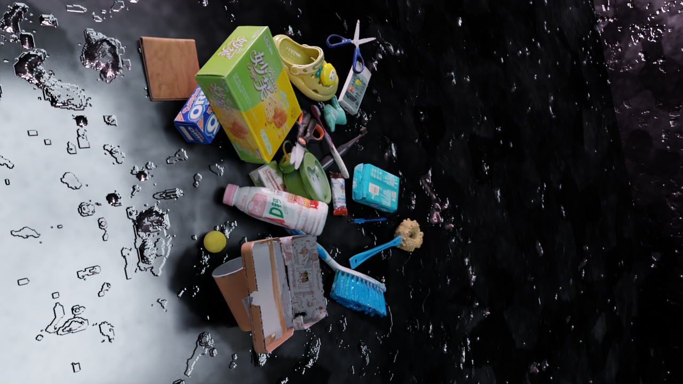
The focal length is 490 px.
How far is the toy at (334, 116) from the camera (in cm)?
114.1
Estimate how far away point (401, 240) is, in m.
1.18
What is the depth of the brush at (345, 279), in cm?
107.7
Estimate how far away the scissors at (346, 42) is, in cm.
121.8
